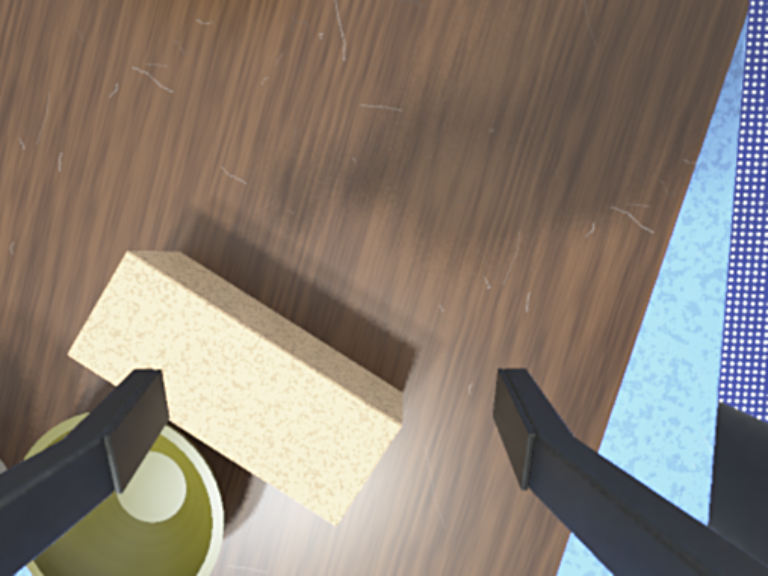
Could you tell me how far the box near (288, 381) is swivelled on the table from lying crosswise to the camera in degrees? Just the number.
32

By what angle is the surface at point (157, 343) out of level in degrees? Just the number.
0

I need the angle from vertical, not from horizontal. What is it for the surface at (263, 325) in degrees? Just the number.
0

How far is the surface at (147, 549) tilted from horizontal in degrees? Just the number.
42

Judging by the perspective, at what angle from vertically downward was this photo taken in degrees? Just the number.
4

